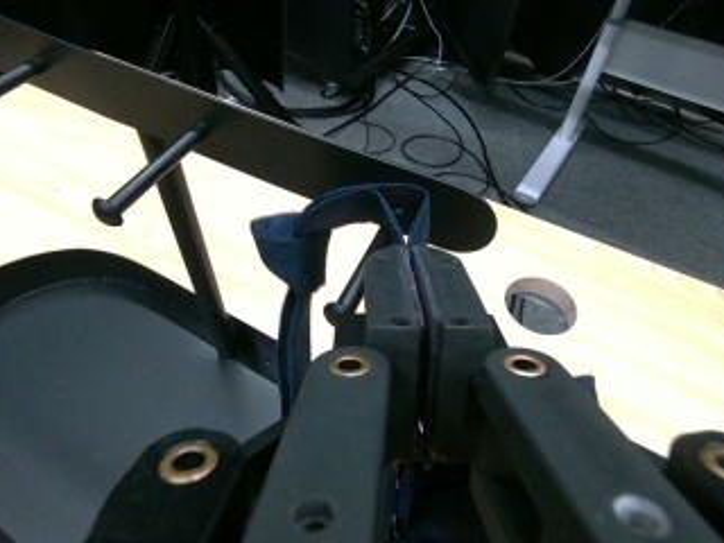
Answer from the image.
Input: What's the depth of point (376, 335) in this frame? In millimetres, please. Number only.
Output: 79
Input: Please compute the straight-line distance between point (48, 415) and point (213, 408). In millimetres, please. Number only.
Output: 90
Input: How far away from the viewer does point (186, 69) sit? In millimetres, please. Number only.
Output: 1404
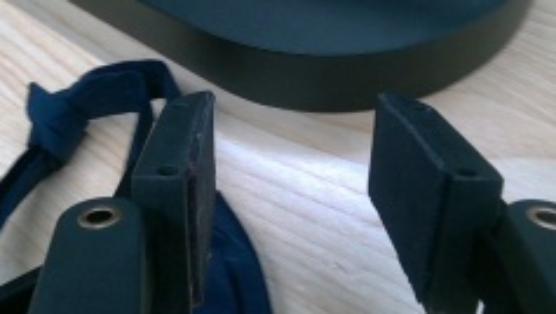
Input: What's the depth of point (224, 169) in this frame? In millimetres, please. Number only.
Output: 160
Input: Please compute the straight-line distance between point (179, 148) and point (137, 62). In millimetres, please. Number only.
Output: 87
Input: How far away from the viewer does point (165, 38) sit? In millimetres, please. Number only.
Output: 169
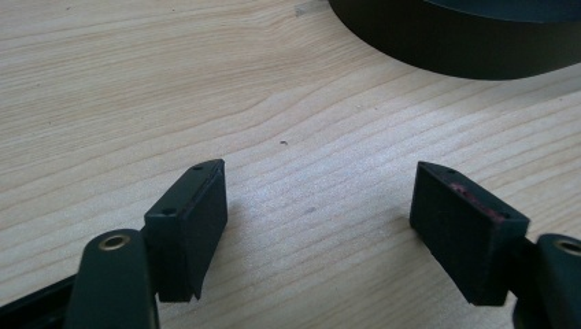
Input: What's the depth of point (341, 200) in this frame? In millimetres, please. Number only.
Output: 115
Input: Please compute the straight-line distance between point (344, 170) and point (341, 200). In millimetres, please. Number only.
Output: 13
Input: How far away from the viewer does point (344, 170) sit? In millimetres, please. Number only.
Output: 121
